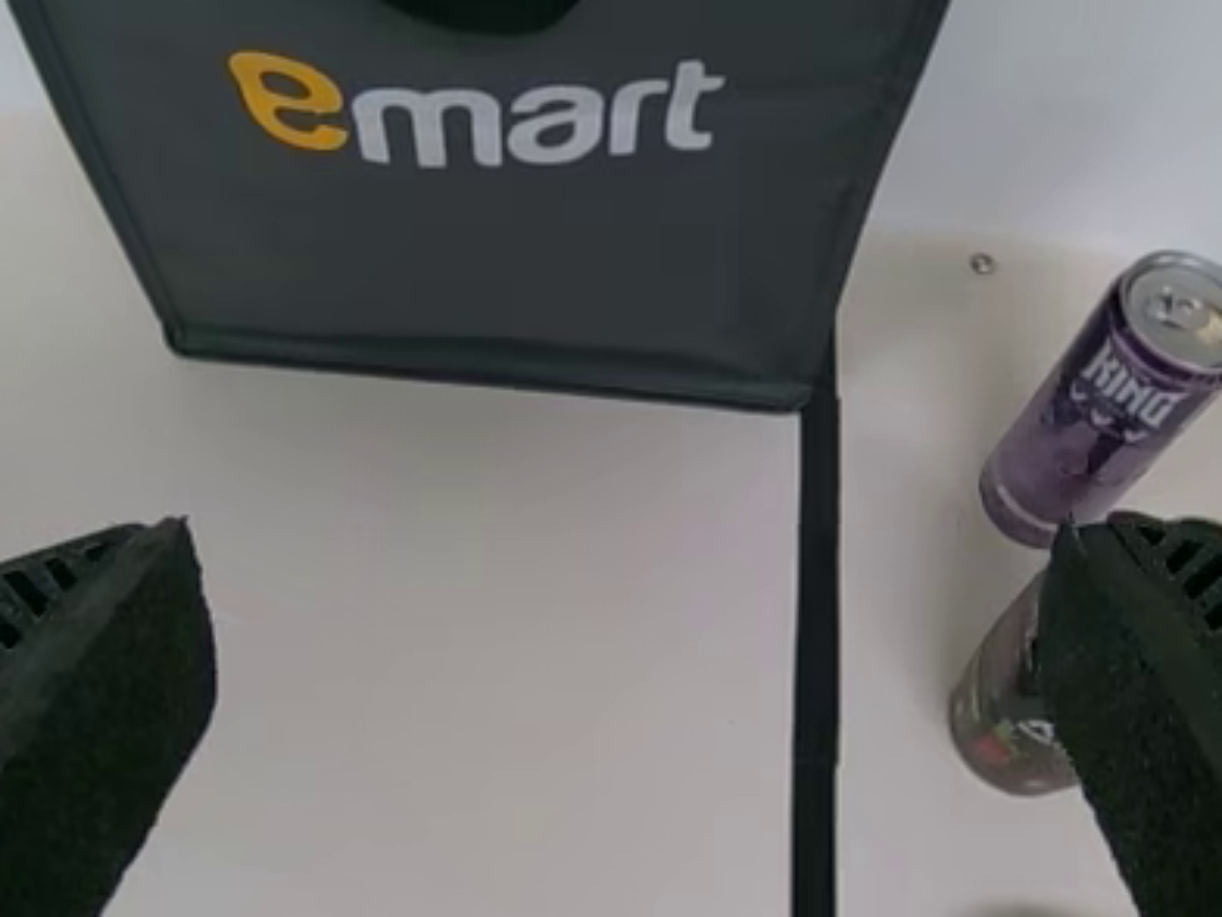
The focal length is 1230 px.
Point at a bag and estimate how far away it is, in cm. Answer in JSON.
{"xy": [469, 51], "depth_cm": 35.5}
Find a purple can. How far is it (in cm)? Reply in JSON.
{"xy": [1173, 332], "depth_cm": 44.5}
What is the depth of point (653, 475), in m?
0.56
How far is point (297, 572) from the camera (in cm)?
50.8
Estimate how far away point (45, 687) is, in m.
0.09
